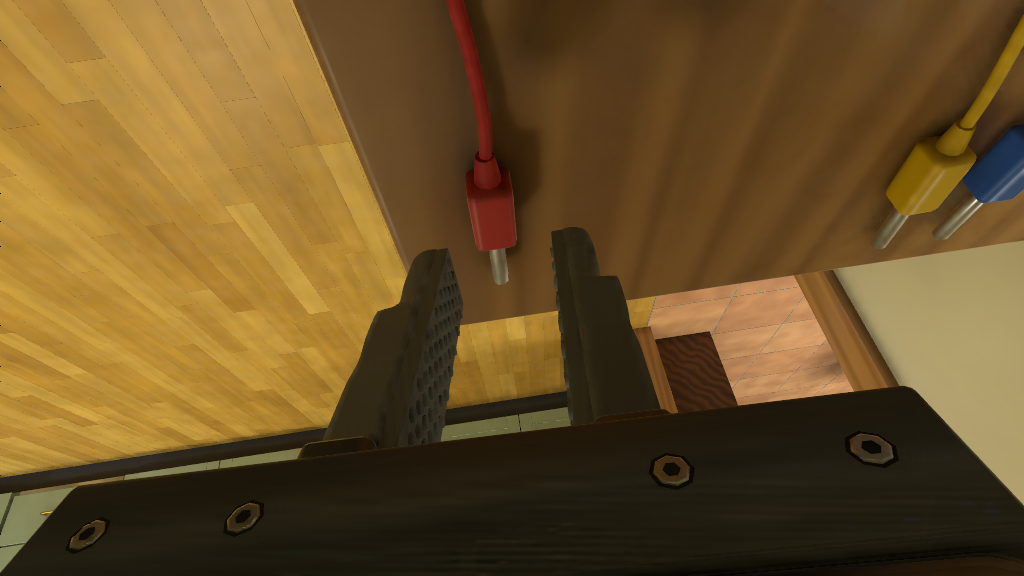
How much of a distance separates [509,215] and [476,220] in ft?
0.037

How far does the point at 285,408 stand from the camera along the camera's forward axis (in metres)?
2.234

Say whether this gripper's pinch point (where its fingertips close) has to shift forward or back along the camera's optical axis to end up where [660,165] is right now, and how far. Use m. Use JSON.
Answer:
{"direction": "forward", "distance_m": 0.033}

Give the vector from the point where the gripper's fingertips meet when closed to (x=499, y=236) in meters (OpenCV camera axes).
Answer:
(-0.002, -0.012, 0.030)

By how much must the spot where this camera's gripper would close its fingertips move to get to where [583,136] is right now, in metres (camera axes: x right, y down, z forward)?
(0.025, -0.043, 0.017)

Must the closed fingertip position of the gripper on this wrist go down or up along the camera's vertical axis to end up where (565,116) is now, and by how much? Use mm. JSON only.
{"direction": "up", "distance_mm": 47}

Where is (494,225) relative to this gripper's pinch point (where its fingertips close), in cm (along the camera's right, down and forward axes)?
(-0.4, -1.6, 2.5)

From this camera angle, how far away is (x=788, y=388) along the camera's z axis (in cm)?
293.1

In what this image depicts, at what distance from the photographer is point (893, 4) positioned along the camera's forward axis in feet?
0.475

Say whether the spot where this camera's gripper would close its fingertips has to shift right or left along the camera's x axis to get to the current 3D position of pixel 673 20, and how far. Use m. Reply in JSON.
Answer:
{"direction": "right", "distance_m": 0.045}

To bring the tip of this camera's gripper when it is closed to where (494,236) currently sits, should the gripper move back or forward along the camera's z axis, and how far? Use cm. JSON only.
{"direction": "forward", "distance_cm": 3.0}

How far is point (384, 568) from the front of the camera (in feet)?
0.176

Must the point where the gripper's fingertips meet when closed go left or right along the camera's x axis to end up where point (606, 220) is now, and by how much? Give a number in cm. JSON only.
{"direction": "right", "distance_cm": 3.9}

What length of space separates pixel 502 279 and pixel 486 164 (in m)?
0.064

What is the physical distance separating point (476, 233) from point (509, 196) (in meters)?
0.020

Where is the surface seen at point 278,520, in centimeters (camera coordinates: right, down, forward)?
(-2.7, 2.7, 6.1)

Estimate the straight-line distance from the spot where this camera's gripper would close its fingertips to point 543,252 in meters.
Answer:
0.069

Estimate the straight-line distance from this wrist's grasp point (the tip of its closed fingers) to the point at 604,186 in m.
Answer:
0.061

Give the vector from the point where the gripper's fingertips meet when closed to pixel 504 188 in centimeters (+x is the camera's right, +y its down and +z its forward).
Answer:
(0.0, -2.6, 1.4)

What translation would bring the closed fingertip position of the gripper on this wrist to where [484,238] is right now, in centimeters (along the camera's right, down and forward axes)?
(-0.8, -1.2, 3.0)
